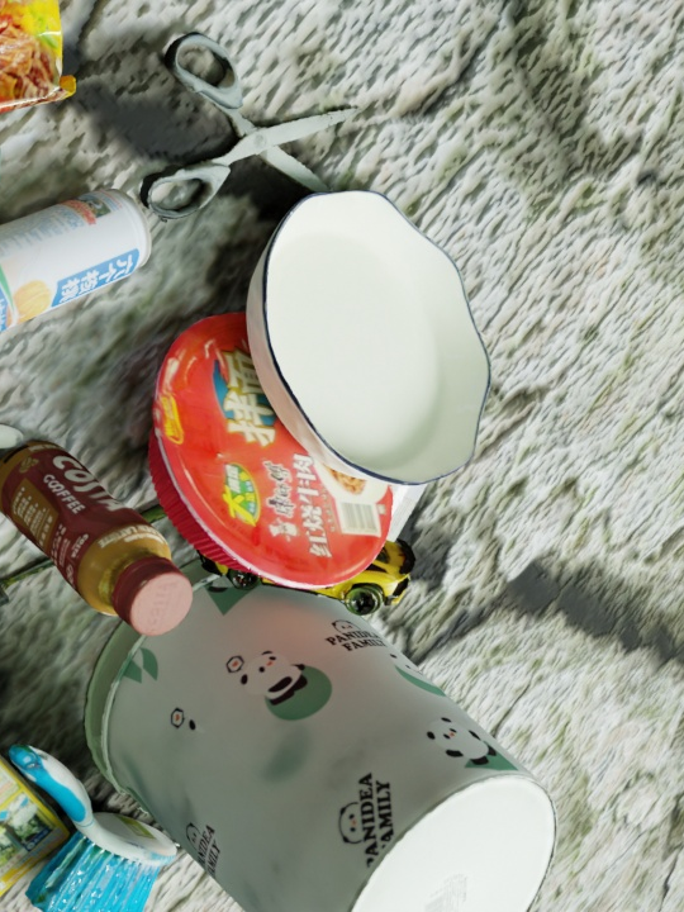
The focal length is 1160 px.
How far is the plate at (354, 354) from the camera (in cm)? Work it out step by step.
Endpoints: (370, 192), (372, 478)
Actual size ~ 19.2 cm
Apparent size = sqrt((372 - 370)**2 + (478 - 192)**2) = 286 px
Distance = focal length * actual size / apparent size = 1160 * 19.2 / 286 = 77.9 cm
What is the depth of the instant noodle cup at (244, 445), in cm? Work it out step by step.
Endpoints: (169, 347), (361, 572)
Actual size ~ 19.5 cm
Apparent size = sqrt((361 - 169)**2 + (572 - 347)**2) = 296 px
Distance = focal length * actual size / apparent size = 1160 * 19.5 / 296 = 76.4 cm
